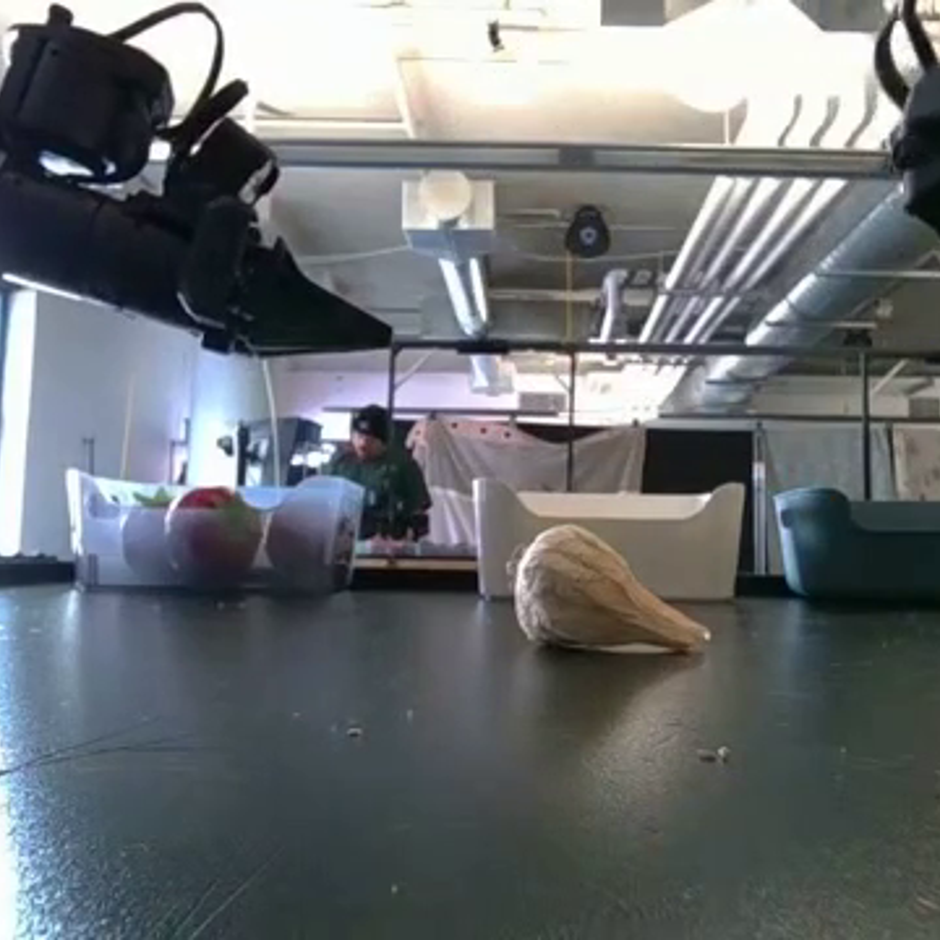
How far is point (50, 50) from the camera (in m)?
0.433
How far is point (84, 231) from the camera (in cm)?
42.3
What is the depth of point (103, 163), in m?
0.450
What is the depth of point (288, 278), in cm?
44.9
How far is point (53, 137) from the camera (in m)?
0.432
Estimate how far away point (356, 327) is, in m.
0.471
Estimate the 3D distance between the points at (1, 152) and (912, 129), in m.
0.432
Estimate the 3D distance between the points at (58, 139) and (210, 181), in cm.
7.8
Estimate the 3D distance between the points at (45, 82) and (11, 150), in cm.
3.8
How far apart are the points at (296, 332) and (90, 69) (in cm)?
16.4
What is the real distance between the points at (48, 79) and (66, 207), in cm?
6.8
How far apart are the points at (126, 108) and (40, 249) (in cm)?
8.8
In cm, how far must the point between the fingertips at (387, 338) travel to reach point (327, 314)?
4.0
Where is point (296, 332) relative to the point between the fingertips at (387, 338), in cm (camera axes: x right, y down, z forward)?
-4.3, 0.3, -3.5
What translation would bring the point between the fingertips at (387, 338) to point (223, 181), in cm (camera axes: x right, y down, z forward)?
-7.7, -7.4, -4.8
